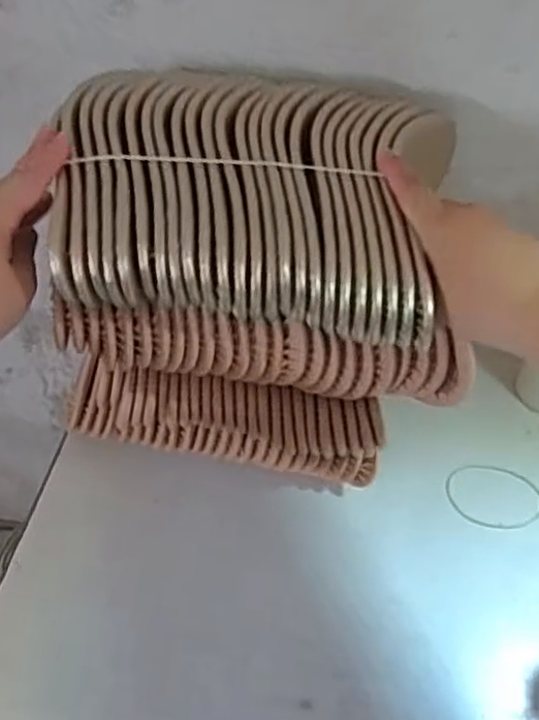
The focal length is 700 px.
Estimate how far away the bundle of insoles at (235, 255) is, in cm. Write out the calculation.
Opposite edges: (49, 266), (430, 266)
Real span: about 26.6 cm
Span in the image = 430 - 49 = 381 px
Depth = focal length * real span / span in the image = 700 * 26.6 / 381 = 48.9 cm
